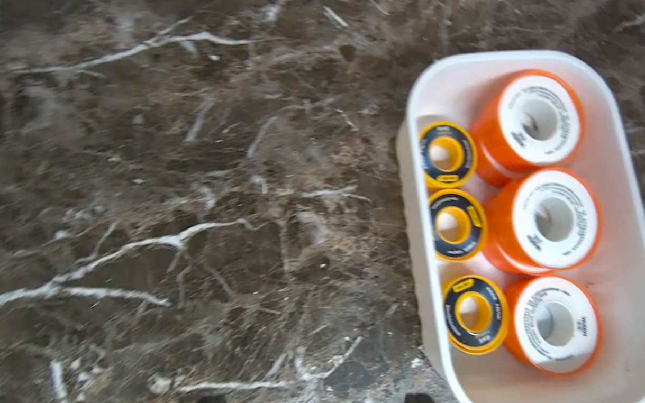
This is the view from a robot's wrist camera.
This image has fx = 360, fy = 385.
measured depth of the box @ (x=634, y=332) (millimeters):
261
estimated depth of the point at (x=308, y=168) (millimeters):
310
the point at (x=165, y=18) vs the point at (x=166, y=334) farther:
point at (x=165, y=18)
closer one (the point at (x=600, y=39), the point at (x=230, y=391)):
point at (x=230, y=391)
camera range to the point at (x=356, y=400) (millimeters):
279
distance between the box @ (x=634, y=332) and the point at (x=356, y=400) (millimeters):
207
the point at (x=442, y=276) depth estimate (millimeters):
301
